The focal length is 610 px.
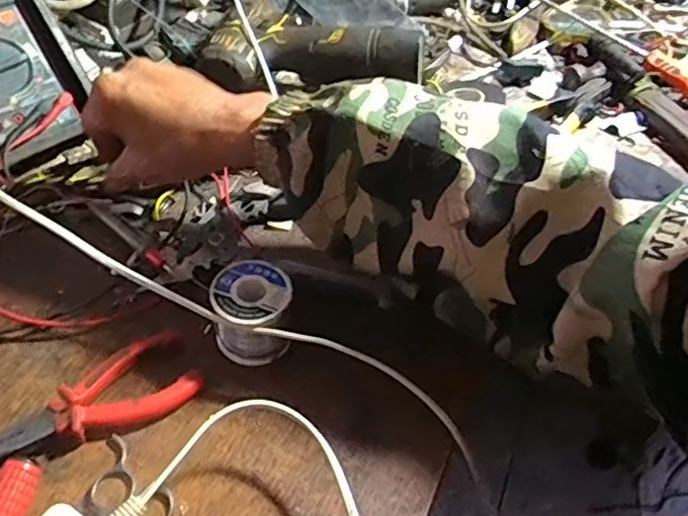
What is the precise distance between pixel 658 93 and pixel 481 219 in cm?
34.9

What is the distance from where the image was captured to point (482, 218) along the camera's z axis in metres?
0.343

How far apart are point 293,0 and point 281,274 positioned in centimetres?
37.1

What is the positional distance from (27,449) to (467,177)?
0.983 ft

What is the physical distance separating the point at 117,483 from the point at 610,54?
571 millimetres

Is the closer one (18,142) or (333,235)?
(333,235)

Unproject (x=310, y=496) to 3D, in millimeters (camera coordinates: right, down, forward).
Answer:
(-20, 140, 356)

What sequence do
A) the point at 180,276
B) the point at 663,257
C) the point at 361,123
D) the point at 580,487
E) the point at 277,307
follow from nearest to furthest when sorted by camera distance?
the point at 663,257 → the point at 361,123 → the point at 277,307 → the point at 180,276 → the point at 580,487

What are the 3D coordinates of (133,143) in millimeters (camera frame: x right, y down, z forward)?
(-144, -78, 413)

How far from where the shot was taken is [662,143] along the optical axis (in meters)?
0.552

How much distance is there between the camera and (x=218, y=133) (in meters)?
0.382

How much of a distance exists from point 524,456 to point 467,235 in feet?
3.223

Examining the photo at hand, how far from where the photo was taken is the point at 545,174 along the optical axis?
1.088 feet

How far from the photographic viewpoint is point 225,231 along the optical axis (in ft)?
1.535

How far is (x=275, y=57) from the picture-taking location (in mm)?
536

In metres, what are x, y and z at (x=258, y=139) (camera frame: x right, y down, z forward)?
(-0.053, -0.073, 0.374)

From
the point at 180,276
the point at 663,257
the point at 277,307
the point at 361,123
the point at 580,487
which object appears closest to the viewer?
the point at 663,257

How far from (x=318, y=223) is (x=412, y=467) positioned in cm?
16.4

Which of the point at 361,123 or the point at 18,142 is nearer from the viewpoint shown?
the point at 361,123

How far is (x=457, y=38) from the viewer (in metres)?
0.650

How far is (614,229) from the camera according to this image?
319mm

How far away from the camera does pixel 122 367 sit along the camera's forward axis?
0.390 m

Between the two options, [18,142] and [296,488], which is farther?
[18,142]
